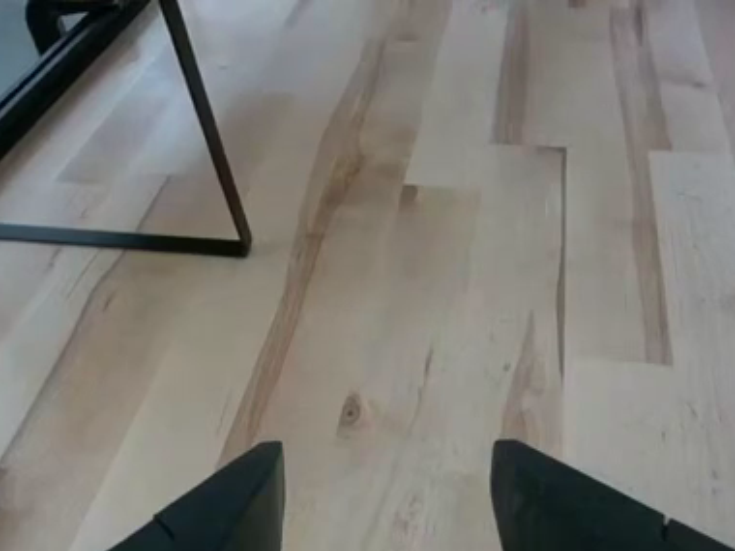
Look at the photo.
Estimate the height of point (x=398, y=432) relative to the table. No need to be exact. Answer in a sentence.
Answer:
Measured up from the table, point (x=398, y=432) is at 0cm.
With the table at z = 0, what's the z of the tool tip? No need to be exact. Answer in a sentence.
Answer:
To bring its tips level with the table, the hand must descend 12cm.
